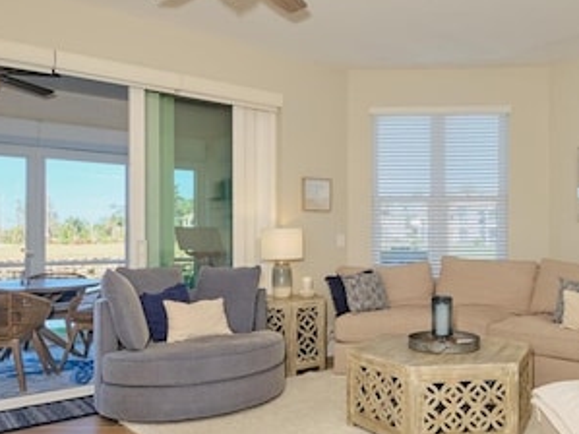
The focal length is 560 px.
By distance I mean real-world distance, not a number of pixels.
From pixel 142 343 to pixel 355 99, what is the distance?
3.25 meters

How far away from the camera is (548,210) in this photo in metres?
5.20

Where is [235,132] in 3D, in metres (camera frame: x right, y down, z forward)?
(-0.44, -0.75, 5.21)

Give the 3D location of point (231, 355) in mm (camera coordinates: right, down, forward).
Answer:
(-343, 890, 3662)

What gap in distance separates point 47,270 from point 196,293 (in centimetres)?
335

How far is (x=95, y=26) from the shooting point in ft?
14.6

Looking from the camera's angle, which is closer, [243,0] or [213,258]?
[243,0]

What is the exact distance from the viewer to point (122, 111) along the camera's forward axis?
7.36 meters

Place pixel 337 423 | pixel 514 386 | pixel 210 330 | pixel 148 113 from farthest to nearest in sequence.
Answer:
pixel 148 113 → pixel 210 330 → pixel 337 423 → pixel 514 386

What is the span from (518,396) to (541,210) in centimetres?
291

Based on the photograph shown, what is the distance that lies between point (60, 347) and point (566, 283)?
4.67 meters

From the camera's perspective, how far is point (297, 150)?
5.45 meters

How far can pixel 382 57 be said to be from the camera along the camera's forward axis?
205 inches

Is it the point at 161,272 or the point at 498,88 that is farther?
the point at 498,88

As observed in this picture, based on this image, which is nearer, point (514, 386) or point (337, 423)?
point (514, 386)

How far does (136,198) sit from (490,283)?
3.06 meters

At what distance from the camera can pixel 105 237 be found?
7364mm

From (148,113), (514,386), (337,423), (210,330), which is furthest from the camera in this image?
(148,113)

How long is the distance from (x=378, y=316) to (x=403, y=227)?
1.35 meters

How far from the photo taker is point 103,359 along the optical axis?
3.77m

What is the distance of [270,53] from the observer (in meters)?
5.28

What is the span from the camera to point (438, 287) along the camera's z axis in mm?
5063

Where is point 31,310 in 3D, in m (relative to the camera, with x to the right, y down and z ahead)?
(-1.93, 0.74, 4.74)
